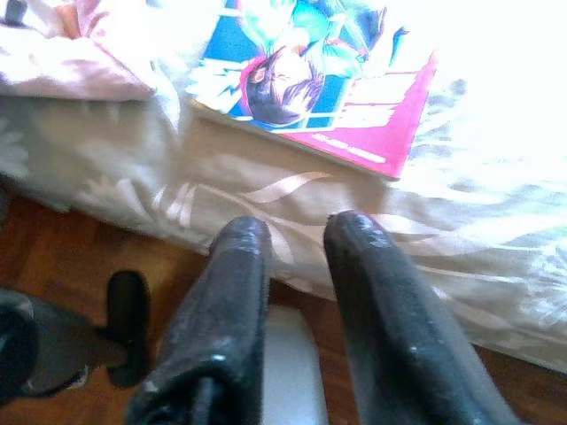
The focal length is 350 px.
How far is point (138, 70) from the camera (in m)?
0.253
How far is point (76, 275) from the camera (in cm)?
67.8
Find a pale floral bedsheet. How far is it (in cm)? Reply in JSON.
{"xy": [475, 208], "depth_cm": 27.4}
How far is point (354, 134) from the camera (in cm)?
25.6
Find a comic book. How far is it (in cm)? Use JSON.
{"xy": [328, 77], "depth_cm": 25.5}
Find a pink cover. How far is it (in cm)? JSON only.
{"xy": [95, 59], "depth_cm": 24.5}
